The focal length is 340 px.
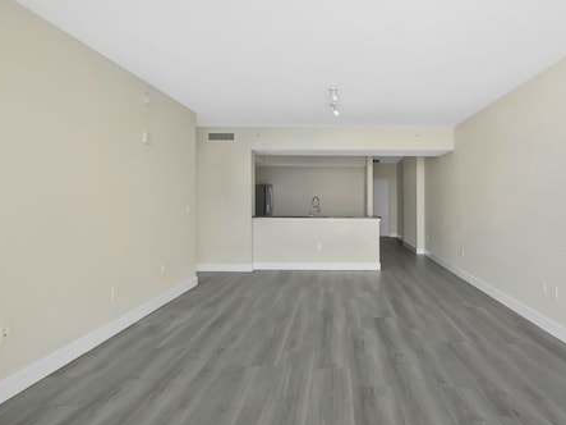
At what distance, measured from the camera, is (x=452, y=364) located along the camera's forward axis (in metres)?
2.49

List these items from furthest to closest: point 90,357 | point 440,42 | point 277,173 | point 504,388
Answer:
1. point 277,173
2. point 90,357
3. point 440,42
4. point 504,388

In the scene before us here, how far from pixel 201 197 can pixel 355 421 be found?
4967mm

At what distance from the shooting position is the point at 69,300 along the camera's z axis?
301 centimetres

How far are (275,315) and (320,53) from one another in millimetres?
2709

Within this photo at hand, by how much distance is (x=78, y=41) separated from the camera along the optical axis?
119 inches

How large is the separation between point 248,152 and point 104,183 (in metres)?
3.02

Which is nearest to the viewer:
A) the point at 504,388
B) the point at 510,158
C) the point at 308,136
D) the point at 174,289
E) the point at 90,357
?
the point at 504,388

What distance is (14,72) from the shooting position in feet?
8.18

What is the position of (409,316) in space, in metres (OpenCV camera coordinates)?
(1.39, 1.13, 3.58)

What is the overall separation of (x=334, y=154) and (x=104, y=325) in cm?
450

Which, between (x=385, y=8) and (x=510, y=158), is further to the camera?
(x=510, y=158)

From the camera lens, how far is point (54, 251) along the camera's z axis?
286 cm

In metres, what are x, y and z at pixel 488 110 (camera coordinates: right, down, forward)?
(2.77, -1.36, 4.20)

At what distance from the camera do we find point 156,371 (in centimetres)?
273

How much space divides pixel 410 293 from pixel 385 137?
2.72 meters

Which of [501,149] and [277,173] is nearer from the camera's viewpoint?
[501,149]

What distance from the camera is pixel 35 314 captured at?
2695mm

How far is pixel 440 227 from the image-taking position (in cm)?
633

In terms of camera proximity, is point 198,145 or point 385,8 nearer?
point 385,8

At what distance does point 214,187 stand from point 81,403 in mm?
4222

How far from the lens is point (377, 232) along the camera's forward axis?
6169 millimetres

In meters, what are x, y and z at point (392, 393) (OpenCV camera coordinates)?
(0.72, 1.17, 2.17)
